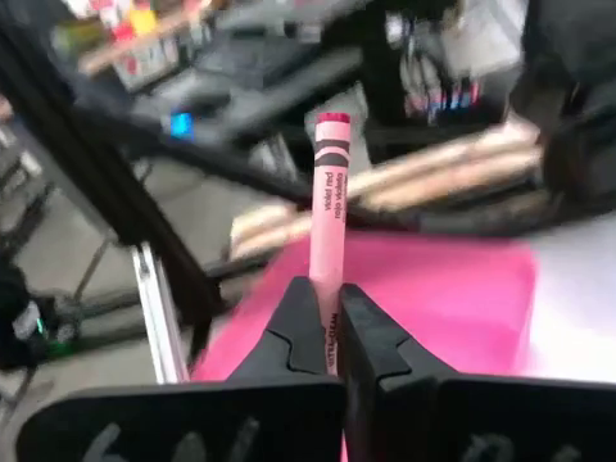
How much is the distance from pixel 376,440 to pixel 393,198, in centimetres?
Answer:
36.0 centimetres.
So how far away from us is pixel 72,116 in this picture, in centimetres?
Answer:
25.7 centimetres.
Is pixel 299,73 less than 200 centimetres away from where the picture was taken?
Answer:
Yes.
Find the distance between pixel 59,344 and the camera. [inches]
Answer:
16.7 inches.
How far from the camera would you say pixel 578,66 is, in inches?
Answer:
10.9 inches.
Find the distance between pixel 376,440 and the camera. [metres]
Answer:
0.069 metres.
